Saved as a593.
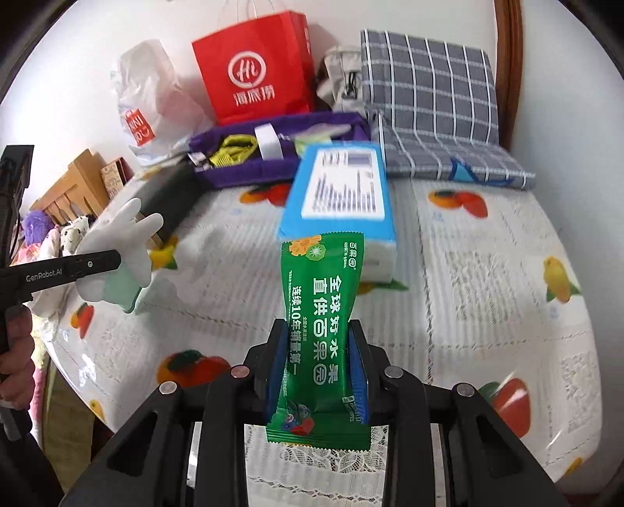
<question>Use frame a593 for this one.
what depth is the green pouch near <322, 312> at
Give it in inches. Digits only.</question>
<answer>4.6</answer>
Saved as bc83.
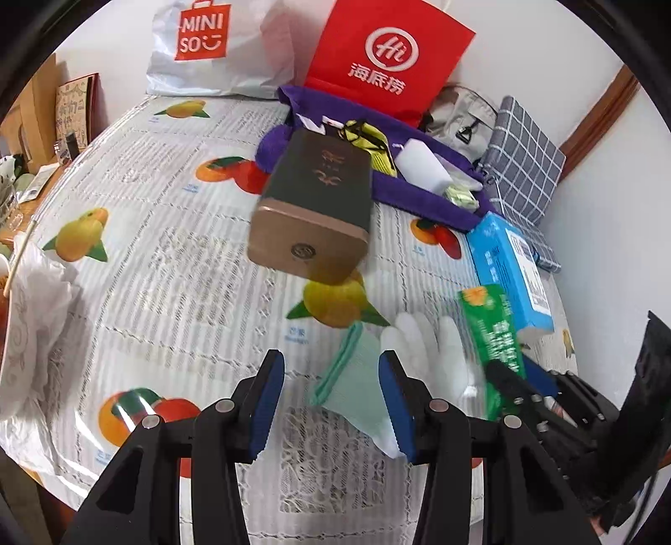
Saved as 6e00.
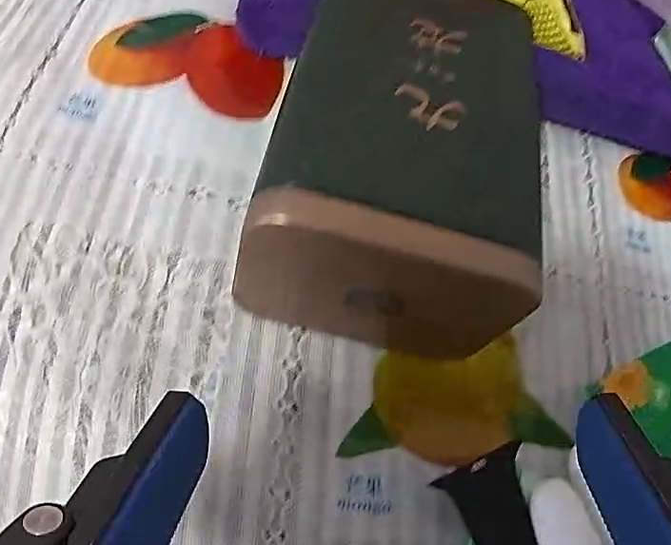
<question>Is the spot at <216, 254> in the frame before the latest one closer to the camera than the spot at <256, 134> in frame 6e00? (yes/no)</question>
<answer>yes</answer>
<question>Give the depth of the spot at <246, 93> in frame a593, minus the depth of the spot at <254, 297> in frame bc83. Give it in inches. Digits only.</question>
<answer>8.7</answer>
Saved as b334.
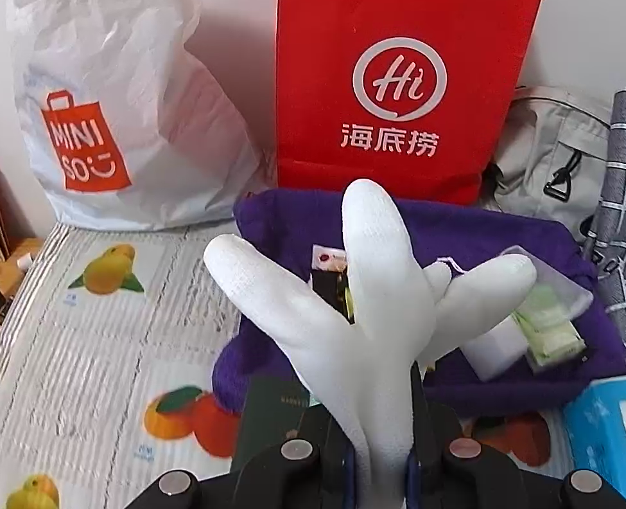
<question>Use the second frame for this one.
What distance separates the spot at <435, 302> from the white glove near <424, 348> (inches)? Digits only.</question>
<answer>3.1</answer>
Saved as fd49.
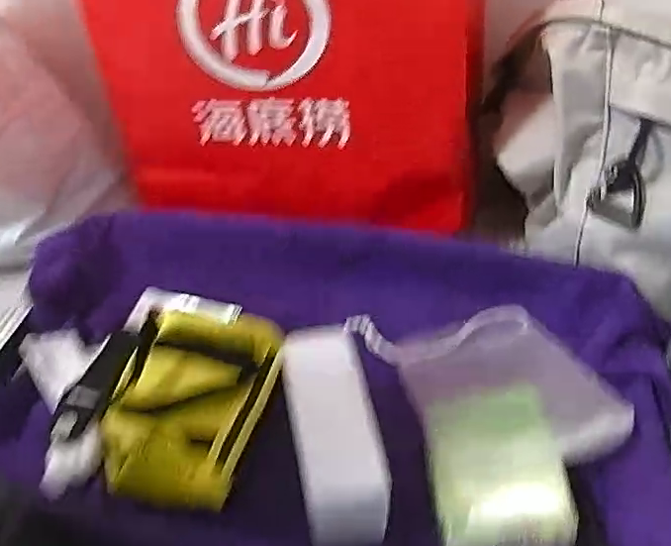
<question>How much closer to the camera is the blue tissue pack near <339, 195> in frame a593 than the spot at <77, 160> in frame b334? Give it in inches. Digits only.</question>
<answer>4.3</answer>
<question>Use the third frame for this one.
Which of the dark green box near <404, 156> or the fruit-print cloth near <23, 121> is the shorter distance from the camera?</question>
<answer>dark green box</answer>
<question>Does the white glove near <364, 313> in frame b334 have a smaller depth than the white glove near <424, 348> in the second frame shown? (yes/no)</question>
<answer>yes</answer>
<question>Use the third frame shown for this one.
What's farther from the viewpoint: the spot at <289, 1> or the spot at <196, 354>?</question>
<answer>spot at <289, 1></answer>
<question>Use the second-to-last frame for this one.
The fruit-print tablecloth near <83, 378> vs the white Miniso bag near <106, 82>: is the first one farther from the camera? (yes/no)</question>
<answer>yes</answer>
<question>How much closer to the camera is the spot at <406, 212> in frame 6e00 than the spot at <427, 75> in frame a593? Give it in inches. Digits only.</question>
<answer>5.8</answer>
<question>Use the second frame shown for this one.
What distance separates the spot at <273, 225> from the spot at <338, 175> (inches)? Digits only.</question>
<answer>2.6</answer>
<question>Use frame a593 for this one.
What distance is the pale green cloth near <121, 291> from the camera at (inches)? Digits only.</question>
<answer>7.4</answer>
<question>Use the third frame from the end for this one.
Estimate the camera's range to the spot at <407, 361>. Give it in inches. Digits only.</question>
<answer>7.6</answer>
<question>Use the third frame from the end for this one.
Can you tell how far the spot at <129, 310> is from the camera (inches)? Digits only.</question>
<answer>7.0</answer>
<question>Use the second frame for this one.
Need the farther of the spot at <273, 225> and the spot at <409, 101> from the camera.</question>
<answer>spot at <409, 101></answer>
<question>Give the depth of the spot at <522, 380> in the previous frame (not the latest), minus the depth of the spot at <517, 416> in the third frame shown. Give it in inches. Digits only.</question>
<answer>3.9</answer>
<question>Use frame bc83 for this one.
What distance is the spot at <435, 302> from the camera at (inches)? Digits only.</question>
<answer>9.7</answer>
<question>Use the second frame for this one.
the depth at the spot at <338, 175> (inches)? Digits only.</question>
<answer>7.2</answer>
